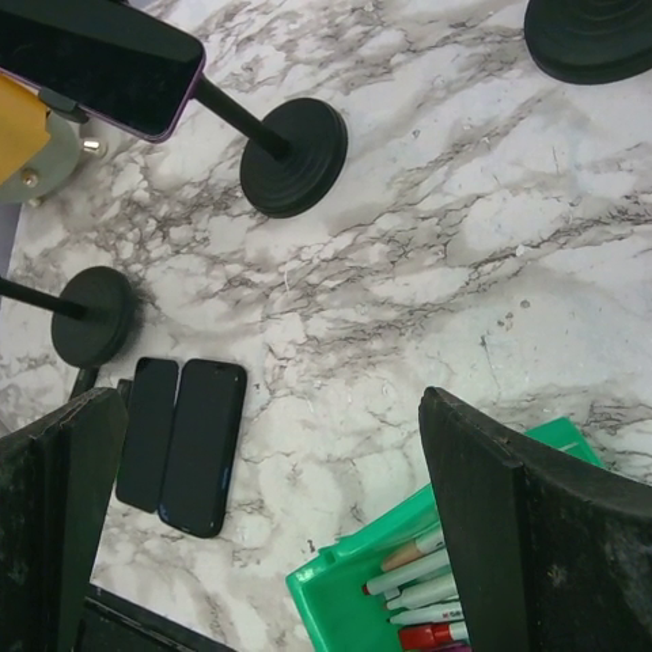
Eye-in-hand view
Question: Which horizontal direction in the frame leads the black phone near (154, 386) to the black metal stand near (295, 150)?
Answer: right

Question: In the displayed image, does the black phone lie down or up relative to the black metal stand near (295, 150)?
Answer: down

